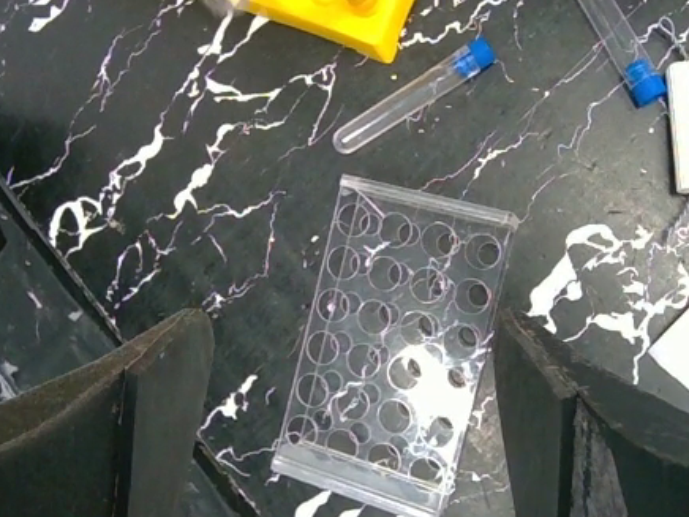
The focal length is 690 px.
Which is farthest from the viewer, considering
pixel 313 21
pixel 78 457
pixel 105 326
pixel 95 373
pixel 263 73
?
pixel 105 326

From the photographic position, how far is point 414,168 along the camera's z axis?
320mm

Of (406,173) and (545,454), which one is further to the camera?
(406,173)

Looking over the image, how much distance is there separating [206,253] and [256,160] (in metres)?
0.054

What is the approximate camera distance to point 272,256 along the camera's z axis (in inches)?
13.49

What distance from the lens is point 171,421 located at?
0.123m

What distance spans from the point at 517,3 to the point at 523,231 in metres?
0.104

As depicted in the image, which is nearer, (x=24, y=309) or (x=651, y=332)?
(x=651, y=332)

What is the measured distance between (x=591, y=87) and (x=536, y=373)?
0.743 ft

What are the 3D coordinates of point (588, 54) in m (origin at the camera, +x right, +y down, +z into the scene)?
(0.109, -0.091, 0.296)

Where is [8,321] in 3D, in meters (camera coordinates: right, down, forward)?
(-0.189, 0.035, 0.396)

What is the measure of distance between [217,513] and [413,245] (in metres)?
0.170

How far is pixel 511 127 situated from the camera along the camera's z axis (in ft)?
1.005

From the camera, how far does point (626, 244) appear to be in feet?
0.949

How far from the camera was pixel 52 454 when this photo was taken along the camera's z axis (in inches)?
3.12

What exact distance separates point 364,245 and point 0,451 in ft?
0.823

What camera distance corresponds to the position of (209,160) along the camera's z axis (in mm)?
355

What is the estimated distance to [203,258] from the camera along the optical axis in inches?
13.98

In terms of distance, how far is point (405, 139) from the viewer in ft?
1.057

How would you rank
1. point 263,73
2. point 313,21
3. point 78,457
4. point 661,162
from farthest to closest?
point 263,73, point 313,21, point 661,162, point 78,457

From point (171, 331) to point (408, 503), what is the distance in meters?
0.189

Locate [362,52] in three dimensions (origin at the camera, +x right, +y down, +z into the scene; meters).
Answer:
(0.009, -0.099, 0.329)

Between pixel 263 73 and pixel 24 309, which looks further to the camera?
pixel 24 309
